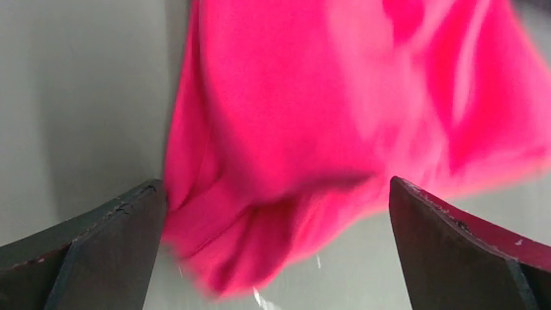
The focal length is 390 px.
Query: Estimate the distance between the fingertips and the red cloth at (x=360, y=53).
(A) 7.9 centimeters
(B) 3.1 centimeters
(C) 5.0 centimeters
Result: (A)
